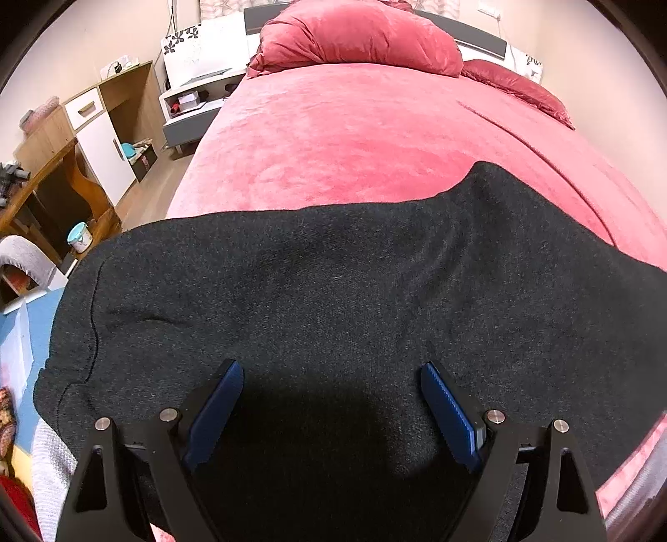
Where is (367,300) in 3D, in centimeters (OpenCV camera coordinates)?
(1.9, 0.6, 13.3)

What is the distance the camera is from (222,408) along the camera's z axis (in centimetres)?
8.2

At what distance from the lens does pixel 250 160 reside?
0.266m

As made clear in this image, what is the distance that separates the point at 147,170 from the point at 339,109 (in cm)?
156.6

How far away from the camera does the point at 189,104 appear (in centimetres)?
105.9

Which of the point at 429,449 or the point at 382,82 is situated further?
the point at 382,82

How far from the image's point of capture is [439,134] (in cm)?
28.8

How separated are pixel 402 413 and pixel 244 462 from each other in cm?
7.2

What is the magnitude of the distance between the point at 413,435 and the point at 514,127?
1.996 ft

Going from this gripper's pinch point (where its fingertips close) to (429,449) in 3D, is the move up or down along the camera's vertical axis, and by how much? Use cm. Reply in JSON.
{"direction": "down", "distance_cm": 3.3}

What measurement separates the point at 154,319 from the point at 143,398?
0.047 metres

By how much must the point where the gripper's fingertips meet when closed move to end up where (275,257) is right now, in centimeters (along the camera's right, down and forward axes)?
(-3.1, -5.2, 1.1)

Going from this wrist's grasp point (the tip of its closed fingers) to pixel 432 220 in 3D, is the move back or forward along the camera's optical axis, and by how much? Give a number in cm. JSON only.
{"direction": "forward", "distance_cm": 2.6}

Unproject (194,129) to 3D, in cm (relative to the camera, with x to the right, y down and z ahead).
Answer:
(-78.7, -91.9, 110.8)

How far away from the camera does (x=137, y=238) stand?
0.418 ft

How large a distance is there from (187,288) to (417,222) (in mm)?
146

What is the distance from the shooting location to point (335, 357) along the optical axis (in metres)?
0.118

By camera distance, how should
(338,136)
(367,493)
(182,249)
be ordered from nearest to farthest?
(367,493) < (182,249) < (338,136)

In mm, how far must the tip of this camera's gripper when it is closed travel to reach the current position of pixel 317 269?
48

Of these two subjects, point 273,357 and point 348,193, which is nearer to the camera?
point 273,357

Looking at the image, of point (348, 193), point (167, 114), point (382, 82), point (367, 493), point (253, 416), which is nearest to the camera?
point (367, 493)

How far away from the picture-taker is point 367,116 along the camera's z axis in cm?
32.3

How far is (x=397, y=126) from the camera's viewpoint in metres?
0.299

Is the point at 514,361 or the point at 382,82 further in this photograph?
the point at 382,82

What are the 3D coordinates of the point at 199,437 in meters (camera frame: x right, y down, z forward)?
(-0.041, 0.046, 0.062)

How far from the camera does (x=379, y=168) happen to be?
0.236 meters

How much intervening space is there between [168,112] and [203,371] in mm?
1710
